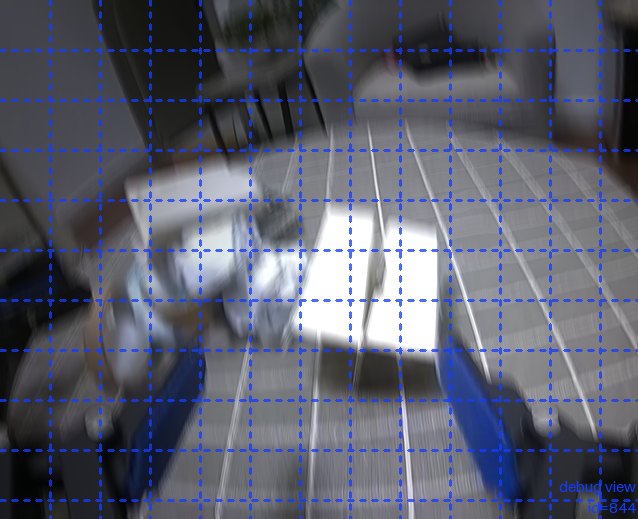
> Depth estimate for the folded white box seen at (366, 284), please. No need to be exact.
167mm
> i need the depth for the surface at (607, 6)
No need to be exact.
915mm
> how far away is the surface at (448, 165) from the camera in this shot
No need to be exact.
314mm
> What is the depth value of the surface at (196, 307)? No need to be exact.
200mm
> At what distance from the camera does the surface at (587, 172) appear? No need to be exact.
254mm
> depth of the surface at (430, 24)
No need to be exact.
1226mm
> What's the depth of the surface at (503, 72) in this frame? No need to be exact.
968mm
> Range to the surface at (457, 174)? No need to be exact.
299mm
